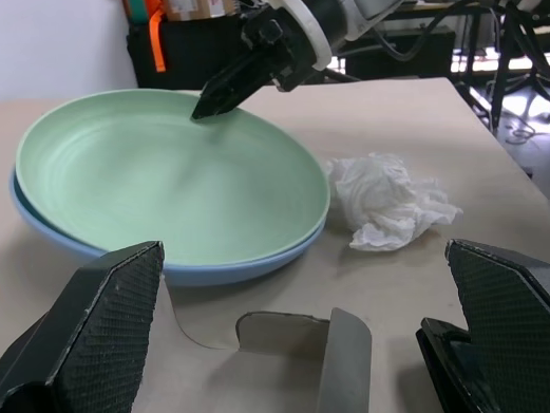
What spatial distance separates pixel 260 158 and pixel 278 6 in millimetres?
108

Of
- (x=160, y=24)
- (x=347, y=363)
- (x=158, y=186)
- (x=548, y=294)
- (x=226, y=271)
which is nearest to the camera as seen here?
(x=548, y=294)

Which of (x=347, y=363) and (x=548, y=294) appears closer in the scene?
(x=548, y=294)

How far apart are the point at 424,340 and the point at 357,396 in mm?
50

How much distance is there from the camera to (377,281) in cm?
22.7

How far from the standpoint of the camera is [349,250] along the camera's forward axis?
255 millimetres

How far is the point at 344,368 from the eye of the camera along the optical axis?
14.5 cm

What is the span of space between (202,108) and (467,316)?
0.893 feet

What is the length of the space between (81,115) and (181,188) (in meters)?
0.082

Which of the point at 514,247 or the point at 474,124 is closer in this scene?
the point at 514,247

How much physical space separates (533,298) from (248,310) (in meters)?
0.163

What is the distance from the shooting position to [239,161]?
0.319 meters

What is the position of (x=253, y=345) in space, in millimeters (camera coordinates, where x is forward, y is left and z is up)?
(191, 10, -65)

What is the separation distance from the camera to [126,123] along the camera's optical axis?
0.999 ft

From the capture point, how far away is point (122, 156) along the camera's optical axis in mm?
288

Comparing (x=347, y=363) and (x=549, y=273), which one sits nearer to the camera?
(x=549, y=273)

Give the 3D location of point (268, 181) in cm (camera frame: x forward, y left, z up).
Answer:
(30.4, 0.5, 1.8)

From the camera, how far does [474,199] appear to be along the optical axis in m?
0.294

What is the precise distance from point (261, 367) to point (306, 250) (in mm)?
91

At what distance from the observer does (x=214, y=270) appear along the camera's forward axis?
0.668ft

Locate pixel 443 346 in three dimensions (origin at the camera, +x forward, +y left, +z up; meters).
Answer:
(0.160, -0.066, -0.055)

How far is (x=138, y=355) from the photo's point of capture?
8.4cm

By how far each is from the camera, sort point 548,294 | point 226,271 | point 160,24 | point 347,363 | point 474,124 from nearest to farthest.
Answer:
point 548,294 → point 347,363 → point 226,271 → point 474,124 → point 160,24
